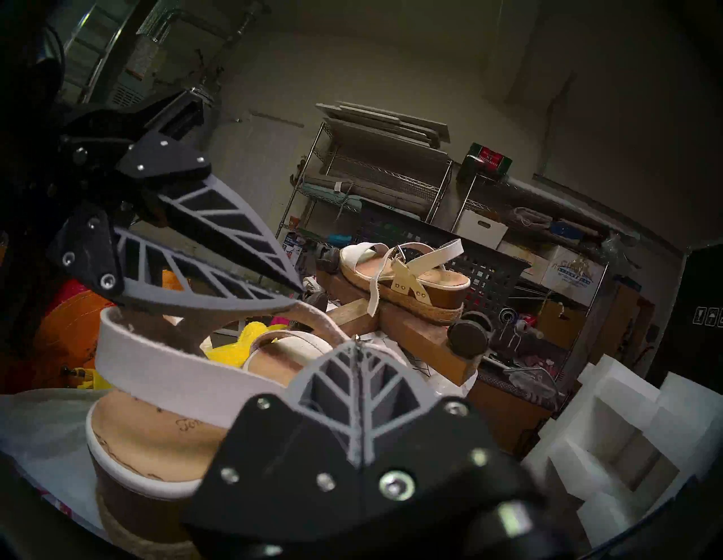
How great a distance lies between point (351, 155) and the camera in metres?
2.688

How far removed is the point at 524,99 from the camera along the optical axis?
230.1 centimetres

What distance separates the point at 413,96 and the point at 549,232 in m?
1.795

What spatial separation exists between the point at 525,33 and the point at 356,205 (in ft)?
6.013

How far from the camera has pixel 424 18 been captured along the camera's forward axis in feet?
7.083

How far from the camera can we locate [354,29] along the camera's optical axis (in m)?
2.605

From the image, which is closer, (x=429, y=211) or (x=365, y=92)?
(x=429, y=211)

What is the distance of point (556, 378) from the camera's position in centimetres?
180.4

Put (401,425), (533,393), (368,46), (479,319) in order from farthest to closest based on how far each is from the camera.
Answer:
(368,46) → (533,393) → (479,319) → (401,425)

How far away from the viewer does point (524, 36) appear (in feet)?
5.253

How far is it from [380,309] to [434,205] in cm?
202.5

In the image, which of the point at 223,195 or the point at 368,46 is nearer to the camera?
the point at 223,195

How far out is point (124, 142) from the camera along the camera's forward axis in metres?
0.098

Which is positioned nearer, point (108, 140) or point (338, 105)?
point (108, 140)

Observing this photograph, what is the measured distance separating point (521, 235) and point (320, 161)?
2.063 meters

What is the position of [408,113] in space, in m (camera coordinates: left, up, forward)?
(-0.493, 1.557, 2.555)

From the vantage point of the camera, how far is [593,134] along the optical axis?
2052 mm

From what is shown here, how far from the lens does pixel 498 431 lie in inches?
57.90

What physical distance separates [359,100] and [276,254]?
3133 mm

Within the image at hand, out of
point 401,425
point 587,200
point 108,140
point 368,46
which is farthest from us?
point 368,46

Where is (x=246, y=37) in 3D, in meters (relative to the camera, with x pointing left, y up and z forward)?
(1.479, 3.130, 3.117)

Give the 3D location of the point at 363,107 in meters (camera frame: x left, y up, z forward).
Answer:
(-0.043, 1.384, 2.194)

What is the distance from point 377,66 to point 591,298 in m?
2.927
